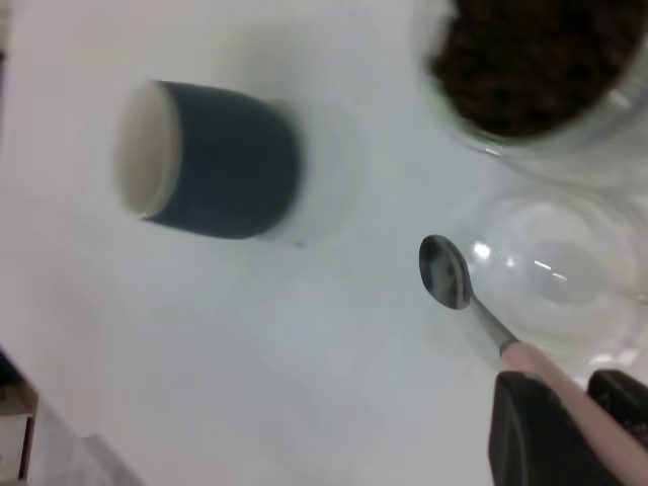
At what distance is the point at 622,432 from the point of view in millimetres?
113

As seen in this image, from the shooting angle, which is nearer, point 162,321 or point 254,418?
point 254,418

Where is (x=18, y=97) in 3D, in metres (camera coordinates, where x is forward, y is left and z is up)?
(0.814, 0.393, 0.199)

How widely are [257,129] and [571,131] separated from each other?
0.22 metres

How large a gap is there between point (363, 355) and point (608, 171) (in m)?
0.16

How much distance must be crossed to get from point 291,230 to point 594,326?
0.648 ft

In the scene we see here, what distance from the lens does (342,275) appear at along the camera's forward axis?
0.36m

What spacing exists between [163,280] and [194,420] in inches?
4.66

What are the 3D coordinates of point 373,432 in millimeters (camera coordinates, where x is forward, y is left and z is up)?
(342, -30, -102)

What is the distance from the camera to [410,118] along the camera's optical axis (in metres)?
0.32

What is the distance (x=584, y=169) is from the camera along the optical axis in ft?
0.84

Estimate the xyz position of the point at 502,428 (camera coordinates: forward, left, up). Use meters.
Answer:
(0.118, -0.035, -0.034)

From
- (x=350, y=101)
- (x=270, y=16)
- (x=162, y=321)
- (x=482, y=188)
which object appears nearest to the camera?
(x=482, y=188)

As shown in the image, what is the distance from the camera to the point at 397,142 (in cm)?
33.0

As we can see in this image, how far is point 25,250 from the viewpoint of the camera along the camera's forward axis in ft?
2.54

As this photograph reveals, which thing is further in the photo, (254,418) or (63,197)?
(63,197)

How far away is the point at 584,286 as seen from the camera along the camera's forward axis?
0.842ft

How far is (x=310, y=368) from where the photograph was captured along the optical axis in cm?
38.0

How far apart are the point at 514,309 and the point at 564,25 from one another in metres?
0.13

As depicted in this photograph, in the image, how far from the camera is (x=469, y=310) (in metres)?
0.30

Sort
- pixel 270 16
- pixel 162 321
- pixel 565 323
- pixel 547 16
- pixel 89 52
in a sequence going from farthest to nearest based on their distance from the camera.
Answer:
1. pixel 89 52
2. pixel 162 321
3. pixel 270 16
4. pixel 565 323
5. pixel 547 16

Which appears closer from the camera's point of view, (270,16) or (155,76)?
(270,16)

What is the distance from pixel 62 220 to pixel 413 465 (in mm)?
515
